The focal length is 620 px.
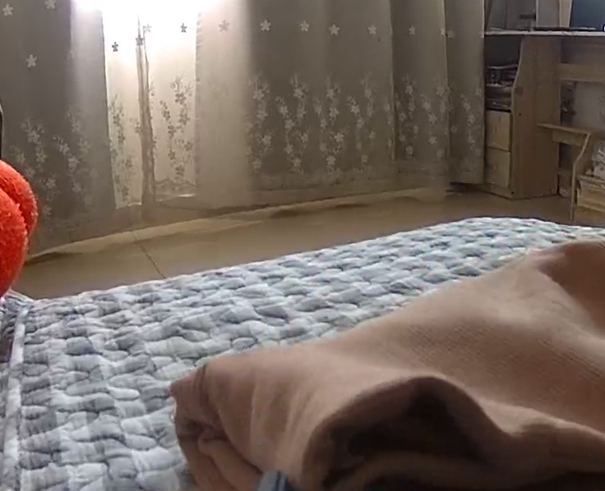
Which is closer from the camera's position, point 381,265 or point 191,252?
point 381,265

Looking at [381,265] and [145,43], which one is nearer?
[381,265]

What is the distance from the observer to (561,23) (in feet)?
8.079

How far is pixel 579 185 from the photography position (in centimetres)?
211.7

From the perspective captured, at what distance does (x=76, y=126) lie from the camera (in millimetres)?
1905

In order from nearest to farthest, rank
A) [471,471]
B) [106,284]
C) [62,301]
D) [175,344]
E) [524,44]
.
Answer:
[471,471], [175,344], [62,301], [106,284], [524,44]

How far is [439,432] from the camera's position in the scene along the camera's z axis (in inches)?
5.54

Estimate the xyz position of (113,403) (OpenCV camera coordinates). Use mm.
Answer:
(-96, 77, 292)

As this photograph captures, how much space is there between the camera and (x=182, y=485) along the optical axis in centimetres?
23.0

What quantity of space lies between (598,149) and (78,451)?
7.328 feet

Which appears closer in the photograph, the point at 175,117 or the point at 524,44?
the point at 175,117

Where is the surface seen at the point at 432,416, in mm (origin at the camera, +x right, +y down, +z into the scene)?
(31, 40, 140)

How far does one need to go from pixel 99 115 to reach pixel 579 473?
198.8cm

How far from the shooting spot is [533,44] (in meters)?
2.350

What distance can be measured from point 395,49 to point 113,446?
2291 mm

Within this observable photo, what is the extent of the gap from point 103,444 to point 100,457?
1.2 cm

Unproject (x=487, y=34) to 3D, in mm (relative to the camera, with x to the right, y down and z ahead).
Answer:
(757, -905, 2403)

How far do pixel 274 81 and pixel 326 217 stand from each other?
52.7 cm

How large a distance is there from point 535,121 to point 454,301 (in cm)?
242.2

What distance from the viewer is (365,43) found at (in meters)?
2.230

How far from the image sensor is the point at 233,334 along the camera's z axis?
1.195 ft

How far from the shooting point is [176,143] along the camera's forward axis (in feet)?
6.837

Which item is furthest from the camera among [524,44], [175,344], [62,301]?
[524,44]
